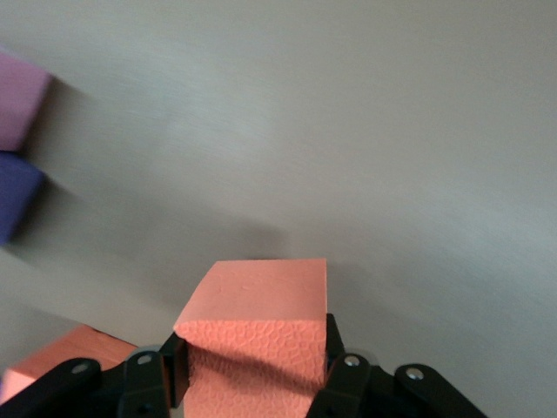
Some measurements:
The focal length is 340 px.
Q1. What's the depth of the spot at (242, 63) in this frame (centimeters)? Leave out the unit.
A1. 22

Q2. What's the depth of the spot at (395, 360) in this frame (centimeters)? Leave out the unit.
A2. 23

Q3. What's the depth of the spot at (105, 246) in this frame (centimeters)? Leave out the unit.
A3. 24

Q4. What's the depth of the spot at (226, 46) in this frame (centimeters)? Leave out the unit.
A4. 21

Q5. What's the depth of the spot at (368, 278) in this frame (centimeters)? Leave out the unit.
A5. 23

